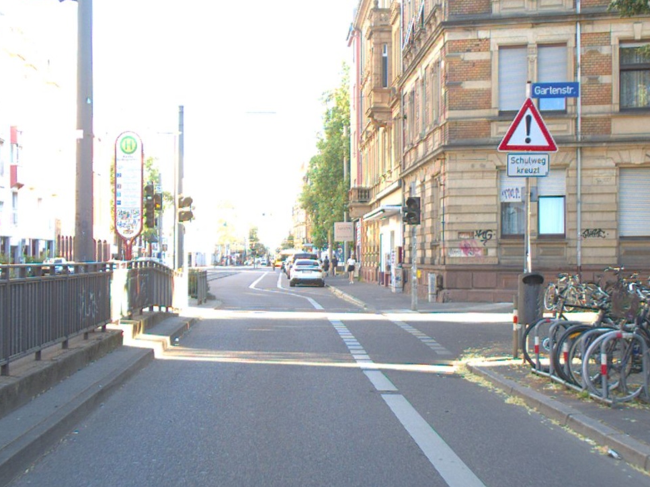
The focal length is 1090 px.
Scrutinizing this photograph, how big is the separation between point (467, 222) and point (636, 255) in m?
5.24

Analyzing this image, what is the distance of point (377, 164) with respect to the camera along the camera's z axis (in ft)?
195

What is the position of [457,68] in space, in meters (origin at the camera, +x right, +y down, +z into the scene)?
(4.17, -5.25, 34.37)

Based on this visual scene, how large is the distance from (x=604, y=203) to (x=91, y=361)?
23148 mm

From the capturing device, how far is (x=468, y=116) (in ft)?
112

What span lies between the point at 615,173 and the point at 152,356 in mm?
21258

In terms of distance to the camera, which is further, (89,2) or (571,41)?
(571,41)

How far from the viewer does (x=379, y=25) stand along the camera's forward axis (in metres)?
51.3

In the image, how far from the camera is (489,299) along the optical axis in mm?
33922

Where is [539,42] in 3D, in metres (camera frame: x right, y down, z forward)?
(6.65, -5.94, 33.76)

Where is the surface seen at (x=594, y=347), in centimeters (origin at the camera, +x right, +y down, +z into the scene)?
(271, 100, 1095)

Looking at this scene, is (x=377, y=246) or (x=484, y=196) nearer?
(x=484, y=196)

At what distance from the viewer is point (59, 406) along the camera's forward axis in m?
9.95

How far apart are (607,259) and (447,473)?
87.2ft

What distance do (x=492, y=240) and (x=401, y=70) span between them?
15509 mm

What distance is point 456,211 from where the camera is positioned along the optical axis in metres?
34.3

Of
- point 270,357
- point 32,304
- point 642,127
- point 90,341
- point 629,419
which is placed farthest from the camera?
point 642,127

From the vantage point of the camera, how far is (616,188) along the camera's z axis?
3319cm

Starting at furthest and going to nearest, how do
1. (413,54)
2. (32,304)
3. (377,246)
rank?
(377,246) → (413,54) → (32,304)

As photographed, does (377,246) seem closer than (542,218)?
No

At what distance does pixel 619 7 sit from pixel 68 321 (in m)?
13.3

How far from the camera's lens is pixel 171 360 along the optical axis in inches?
623

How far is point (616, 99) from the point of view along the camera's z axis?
1308 inches
